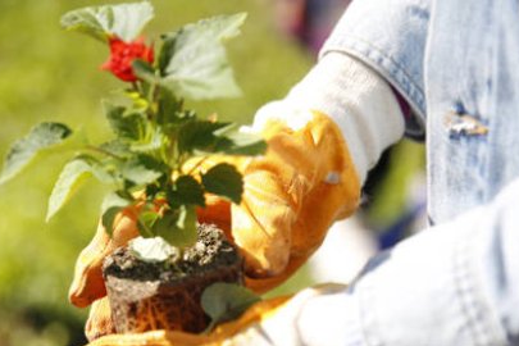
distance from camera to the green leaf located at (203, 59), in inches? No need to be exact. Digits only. 42
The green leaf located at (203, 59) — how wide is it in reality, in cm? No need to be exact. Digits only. 5
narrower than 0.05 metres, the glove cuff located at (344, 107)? No.
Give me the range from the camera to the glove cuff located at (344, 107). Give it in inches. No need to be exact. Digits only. 49
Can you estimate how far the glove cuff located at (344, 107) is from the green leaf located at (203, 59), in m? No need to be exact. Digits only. 0.21
